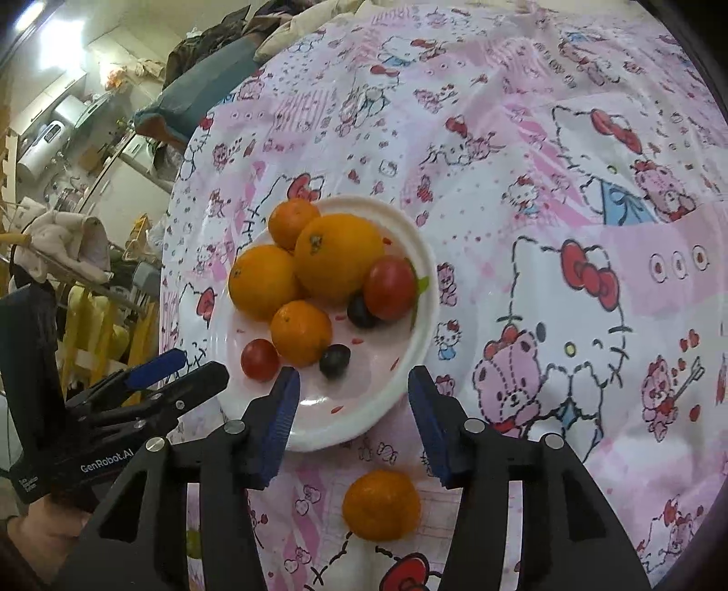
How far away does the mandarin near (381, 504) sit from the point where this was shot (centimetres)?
11.4 cm
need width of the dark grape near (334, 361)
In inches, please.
0.7 in
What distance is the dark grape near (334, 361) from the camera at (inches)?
6.9 in
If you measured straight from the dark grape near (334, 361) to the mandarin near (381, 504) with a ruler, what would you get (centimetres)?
9.2 cm
